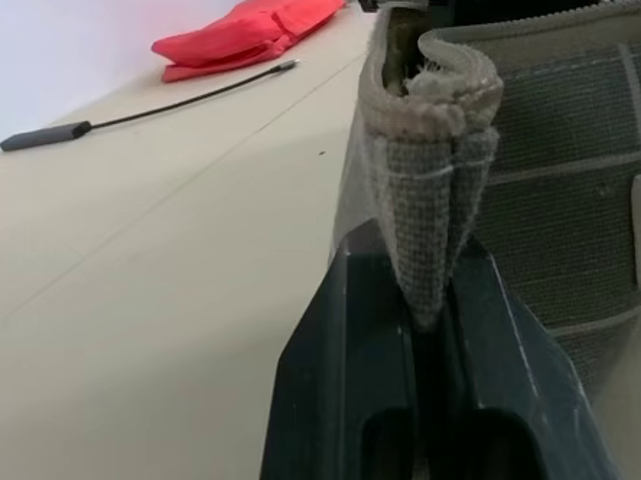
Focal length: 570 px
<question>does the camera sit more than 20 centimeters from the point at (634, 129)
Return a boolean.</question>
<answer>false</answer>
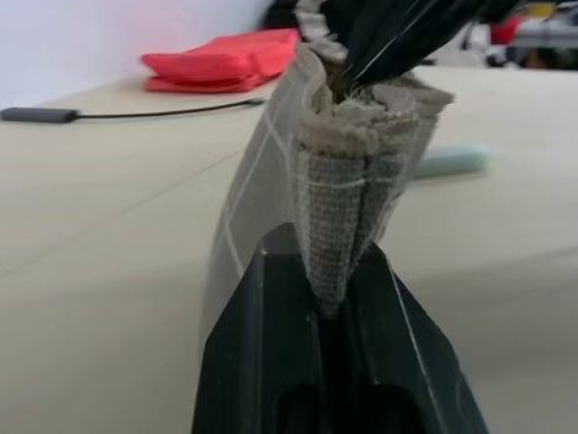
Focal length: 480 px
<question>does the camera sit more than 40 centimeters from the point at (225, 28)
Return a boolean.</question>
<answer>true</answer>
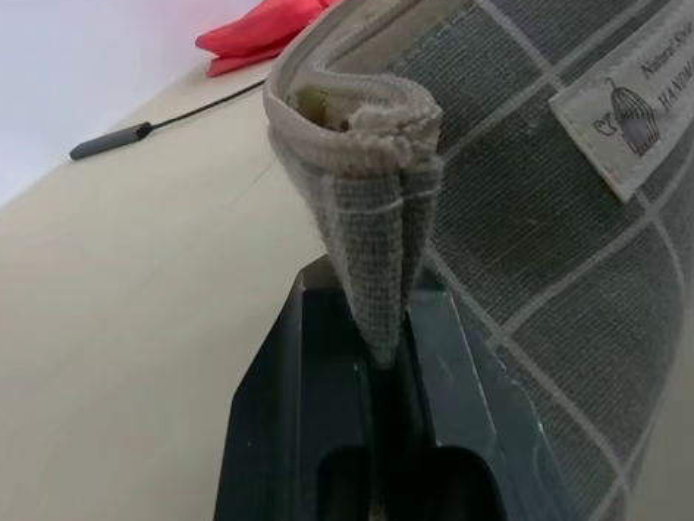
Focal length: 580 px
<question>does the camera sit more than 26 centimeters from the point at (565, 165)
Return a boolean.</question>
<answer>false</answer>
